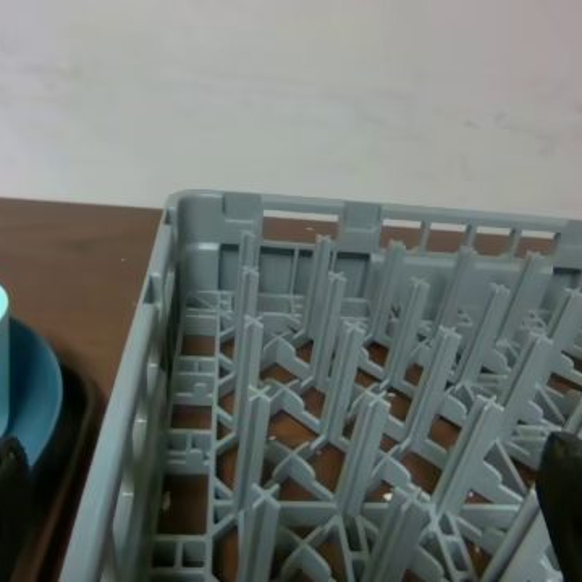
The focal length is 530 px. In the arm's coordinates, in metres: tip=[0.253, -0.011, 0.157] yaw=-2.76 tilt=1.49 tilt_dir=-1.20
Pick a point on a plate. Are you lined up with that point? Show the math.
Plate: at (37, 388)
Going straight down, the gripper lands: below the image
Offset right in the image ≈ -0.122 m
Offset up in the image ≈ 0.164 m
Image right, in the arm's axes = (cos(yaw), sin(yaw)) = (cos(-2.76), sin(-2.76)) = (-0.928, -0.372)
Image up, in the arm's axes = (-sin(yaw), cos(yaw)) = (0.372, -0.928)
Move = offset right × image right + offset up × image up = -0.122 × (-0.928, -0.372) + 0.164 × (0.372, -0.928) = (0.174, -0.107) m
Goal = tip + move = (0.253, -0.011) + (0.174, -0.107) = (0.427, -0.118) m
Length of the move = √(0.174² + (-0.107)²) = 0.204 m
Lined up (within 0.02 m)? 0.204 ≥ 0.02, so no
